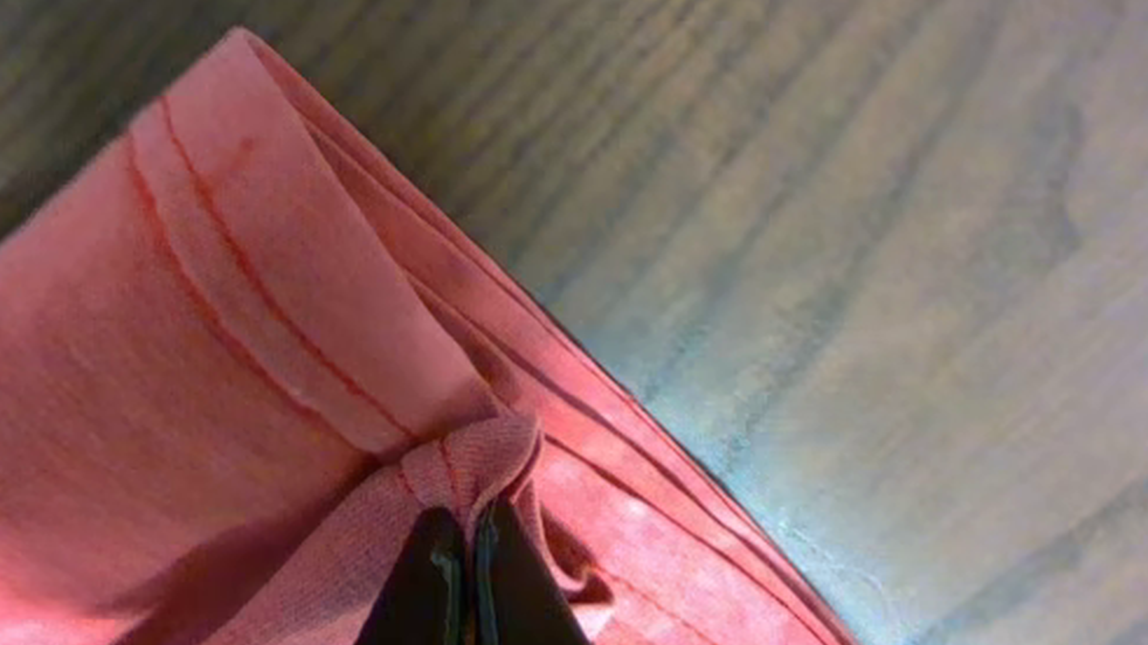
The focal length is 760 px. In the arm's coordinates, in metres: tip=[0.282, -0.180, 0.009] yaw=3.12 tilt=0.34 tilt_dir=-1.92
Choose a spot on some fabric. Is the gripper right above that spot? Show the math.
Fabric: at (73, 517)
Where the gripper would land: (447, 503)
Offset right in the image ≈ -0.053 m
Offset up in the image ≈ 0.002 m
Image right, in the arm's axes = (cos(yaw), sin(yaw)) = (cos(3.12), sin(3.12)) = (-1.000, 0.022)
Image up, in the arm's axes = (-sin(yaw), cos(yaw)) = (-0.022, -1.000)
Move = offset right · image right + offset up · image up = -0.053 · (-1.000, 0.022) + 0.002 · (-0.022, -1.000) = (0.053, -0.003) m
New position = tip + move = (0.282, -0.180) + (0.053, -0.003) = (0.335, -0.183) m
Length of the move = √(0.053² + (-0.003)²) = 0.053 m
Lined up (within 0.02 m)? 0.053 ≥ 0.02, so no
